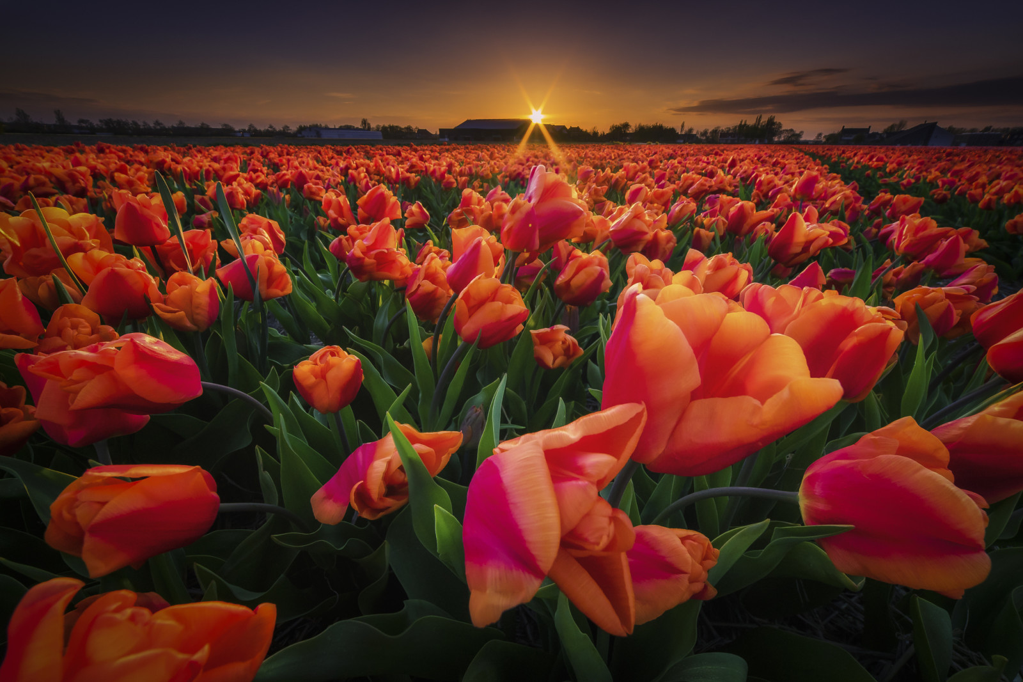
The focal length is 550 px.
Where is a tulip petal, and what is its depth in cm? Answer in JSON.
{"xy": [509, 531], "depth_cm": 18.2}
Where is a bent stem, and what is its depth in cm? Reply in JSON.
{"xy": [726, 494], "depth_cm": 23.0}
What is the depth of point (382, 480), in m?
0.265
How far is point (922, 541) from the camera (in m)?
0.196
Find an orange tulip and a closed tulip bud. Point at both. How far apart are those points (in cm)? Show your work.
Orange tulip: at (567, 527), depth ≈ 17.3 cm
Closed tulip bud: at (898, 511), depth ≈ 19.4 cm
Difference in the image plane ≈ 11.9 cm
Depth difference = 19.4 - 17.3 = 2.1 cm
Total distance = √(difference in the image plane² + depth difference²) = √(11.9² + 2.1²) = 12.1 cm
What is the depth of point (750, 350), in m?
0.210
